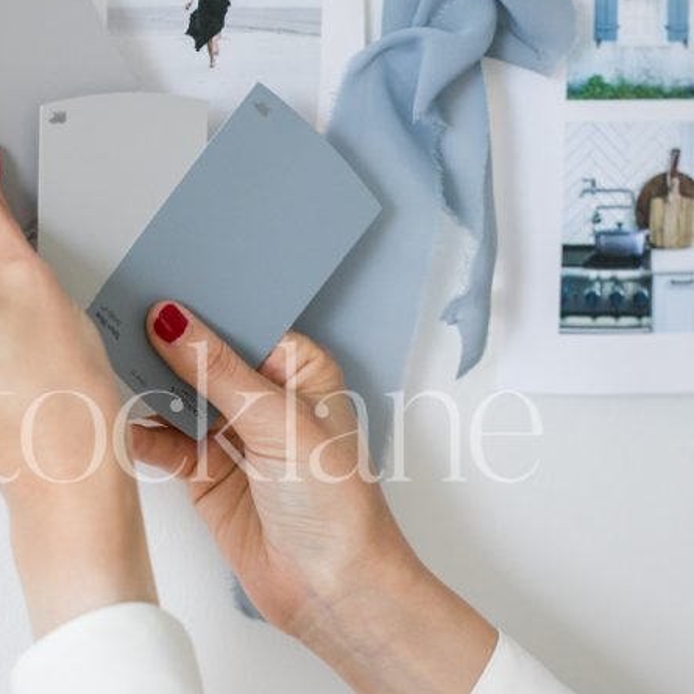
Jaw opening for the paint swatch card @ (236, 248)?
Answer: The paint swatch card @ (236, 248): about 6.0cm.
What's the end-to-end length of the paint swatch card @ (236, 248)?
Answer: 10.9cm.
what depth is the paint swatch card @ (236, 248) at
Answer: About 73.3cm from the camera.
